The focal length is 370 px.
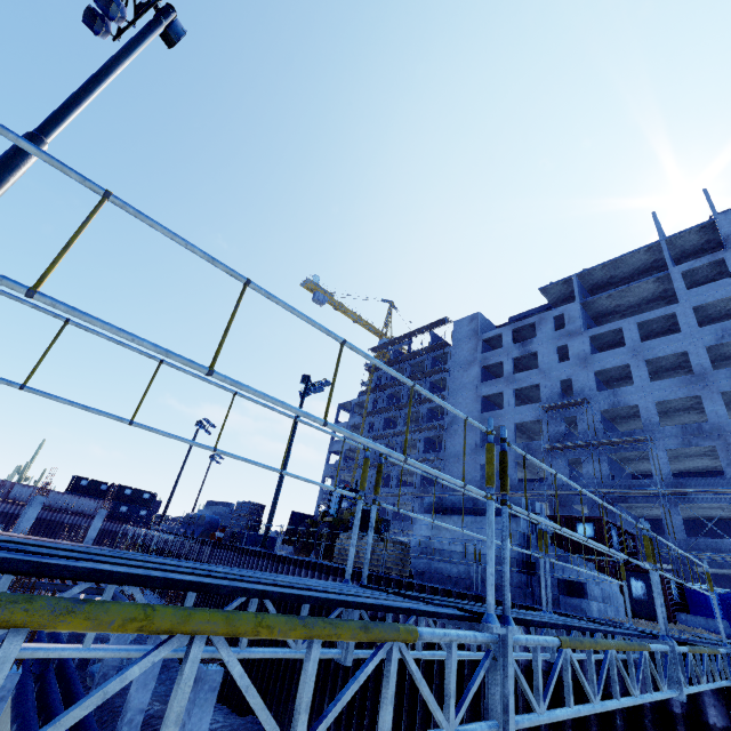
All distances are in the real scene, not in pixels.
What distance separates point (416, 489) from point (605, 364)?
24205 mm

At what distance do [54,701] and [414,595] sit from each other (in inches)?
762

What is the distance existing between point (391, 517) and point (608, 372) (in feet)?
94.3

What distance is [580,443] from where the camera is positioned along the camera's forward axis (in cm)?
3103

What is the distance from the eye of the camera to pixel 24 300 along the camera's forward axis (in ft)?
7.62

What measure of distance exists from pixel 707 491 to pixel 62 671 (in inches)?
1502

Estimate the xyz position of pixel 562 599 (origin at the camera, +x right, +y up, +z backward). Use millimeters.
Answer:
(4999, -5926, -9273)

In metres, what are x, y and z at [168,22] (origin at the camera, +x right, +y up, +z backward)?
(-4.88, 8.50, -9.05)

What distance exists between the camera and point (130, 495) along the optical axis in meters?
59.7

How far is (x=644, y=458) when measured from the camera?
31.6 metres

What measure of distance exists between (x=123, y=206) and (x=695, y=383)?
38087 mm

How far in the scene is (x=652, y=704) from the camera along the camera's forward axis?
7.14 meters

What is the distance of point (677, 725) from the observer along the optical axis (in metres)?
6.78

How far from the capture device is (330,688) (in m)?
12.6

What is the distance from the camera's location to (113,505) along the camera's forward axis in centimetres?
5581

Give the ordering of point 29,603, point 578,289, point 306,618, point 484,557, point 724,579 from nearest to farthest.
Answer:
point 29,603, point 306,618, point 484,557, point 724,579, point 578,289

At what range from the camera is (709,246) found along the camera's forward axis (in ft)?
115

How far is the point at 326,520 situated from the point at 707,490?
82.1ft

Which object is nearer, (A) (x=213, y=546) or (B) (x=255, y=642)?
(B) (x=255, y=642)

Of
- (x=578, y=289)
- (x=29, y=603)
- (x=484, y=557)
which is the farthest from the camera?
(x=578, y=289)

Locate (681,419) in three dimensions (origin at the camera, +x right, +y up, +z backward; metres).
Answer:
(28.38, -4.88, -32.84)

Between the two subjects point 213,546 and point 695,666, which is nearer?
point 695,666

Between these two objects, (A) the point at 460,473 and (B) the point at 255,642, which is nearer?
(B) the point at 255,642
